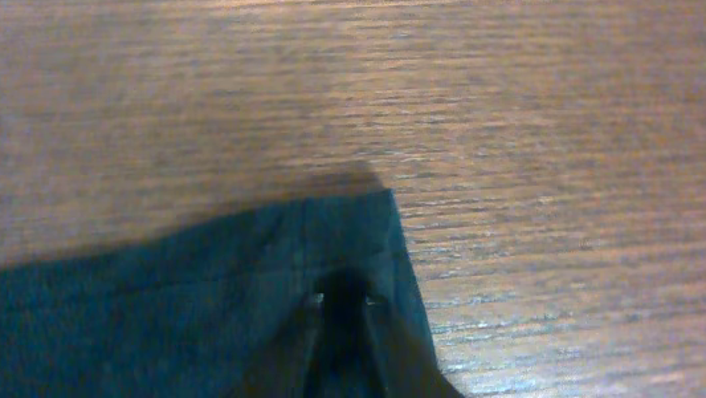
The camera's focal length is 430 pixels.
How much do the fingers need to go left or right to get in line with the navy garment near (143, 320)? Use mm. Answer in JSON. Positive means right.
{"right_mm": -46}
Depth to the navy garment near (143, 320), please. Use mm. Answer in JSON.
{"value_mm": 100}
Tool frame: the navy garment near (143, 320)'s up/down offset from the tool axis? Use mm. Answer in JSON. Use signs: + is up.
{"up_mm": -5}
